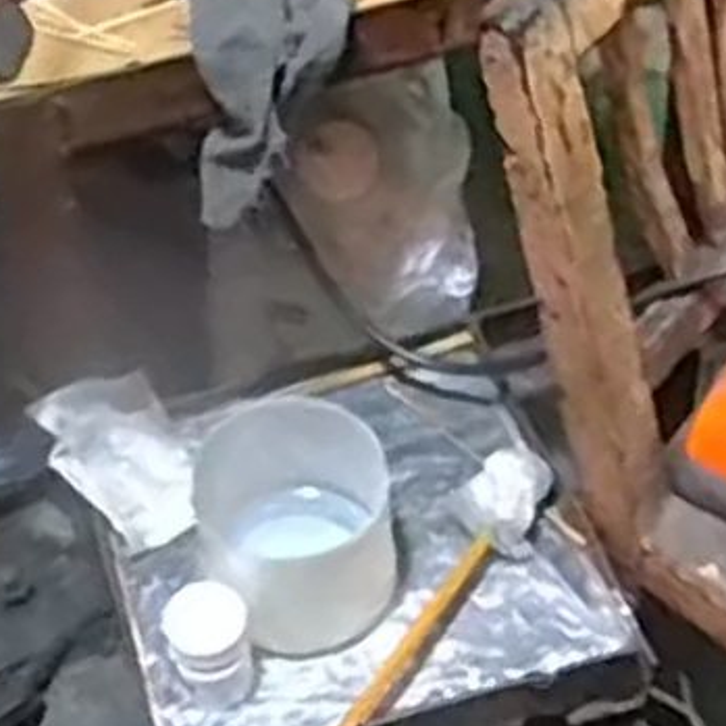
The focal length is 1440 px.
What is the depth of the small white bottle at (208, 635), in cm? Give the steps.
Edge pixels: (209, 579), (209, 706)
Real size ≈ 5.6 cm
Size in the image = 706 - 579 = 127 px
Distance = focal length × real size / size in the image = 1440 × 5.6 / 127 = 63.5 cm
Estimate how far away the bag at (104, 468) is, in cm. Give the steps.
Edge pixels: (71, 384), (175, 540)
Real size ≈ 9.4 cm
Size in the image = √((175 - 71)² + (540 - 384)²) = 187 px
Distance = focal length × real size / size in the image = 1440 × 9.4 / 187 = 72.4 cm
